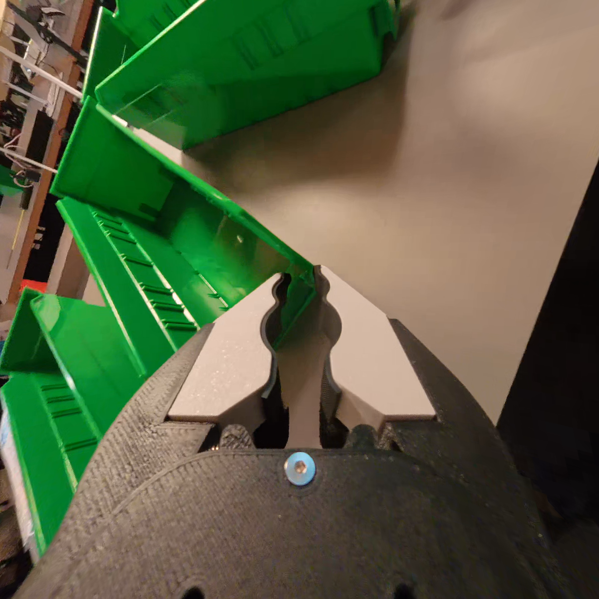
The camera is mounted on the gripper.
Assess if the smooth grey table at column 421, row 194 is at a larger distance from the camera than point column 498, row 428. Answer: Yes.
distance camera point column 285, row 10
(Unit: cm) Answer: 15.9 centimeters.
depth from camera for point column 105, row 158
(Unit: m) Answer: 0.268 meters.
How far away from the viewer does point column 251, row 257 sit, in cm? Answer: 23.8 centimeters.
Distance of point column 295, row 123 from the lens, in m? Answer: 0.240 meters.
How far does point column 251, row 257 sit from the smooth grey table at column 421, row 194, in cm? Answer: 14.8 centimeters.
